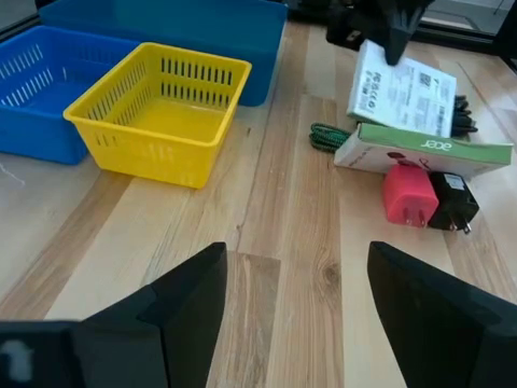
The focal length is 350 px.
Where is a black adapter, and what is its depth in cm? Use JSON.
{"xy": [457, 209], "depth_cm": 27.3}
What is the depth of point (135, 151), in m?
0.257
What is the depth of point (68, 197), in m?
0.265
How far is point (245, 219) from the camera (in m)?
0.273
